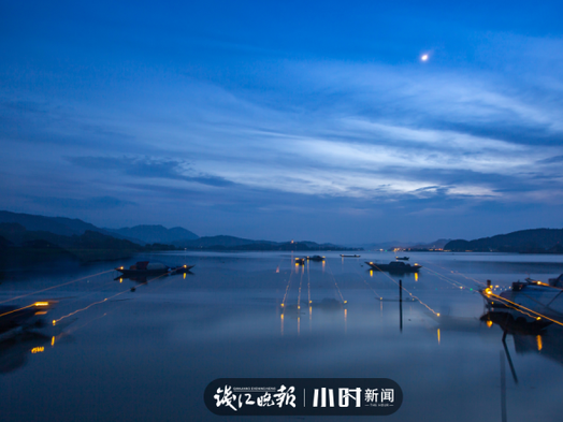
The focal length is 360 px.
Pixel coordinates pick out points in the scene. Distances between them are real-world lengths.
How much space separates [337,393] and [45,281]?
63.5 metres

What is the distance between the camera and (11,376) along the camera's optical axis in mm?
14125

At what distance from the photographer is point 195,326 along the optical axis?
23.5 metres

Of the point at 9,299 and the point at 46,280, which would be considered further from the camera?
the point at 46,280

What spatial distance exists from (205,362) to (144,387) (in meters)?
3.25

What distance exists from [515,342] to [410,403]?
1117cm

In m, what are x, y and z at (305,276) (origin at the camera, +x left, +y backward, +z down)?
(-4.93, -71.13, 13.11)

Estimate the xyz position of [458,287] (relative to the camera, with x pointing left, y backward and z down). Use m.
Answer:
(-27.03, -53.26, 11.72)

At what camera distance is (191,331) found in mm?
22145

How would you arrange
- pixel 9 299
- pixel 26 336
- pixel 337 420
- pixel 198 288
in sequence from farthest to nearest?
pixel 198 288
pixel 9 299
pixel 26 336
pixel 337 420

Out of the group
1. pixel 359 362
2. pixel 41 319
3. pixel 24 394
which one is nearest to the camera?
pixel 24 394

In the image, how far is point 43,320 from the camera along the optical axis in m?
23.9

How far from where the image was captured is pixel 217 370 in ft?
48.3

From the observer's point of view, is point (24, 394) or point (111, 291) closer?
point (24, 394)

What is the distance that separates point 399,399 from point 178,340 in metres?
12.6

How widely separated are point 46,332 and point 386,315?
874 inches

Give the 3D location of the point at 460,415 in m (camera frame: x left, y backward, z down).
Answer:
(-5.33, -10.37, 6.09)

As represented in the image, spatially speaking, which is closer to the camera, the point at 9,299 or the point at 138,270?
the point at 9,299

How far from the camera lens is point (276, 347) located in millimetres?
18131

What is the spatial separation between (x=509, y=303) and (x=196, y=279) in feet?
168

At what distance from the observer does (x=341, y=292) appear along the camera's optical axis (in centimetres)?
4355

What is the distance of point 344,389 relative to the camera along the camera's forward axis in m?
11.0

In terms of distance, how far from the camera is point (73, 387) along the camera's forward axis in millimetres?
13170
